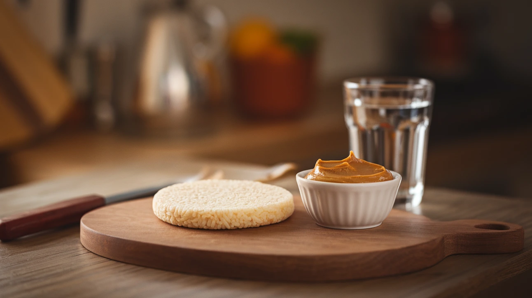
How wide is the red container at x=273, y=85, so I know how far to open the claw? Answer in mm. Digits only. 126
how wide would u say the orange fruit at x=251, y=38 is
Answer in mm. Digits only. 73
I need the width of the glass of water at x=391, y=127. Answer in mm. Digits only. 67
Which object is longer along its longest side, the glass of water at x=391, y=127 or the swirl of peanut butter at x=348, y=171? glass of water
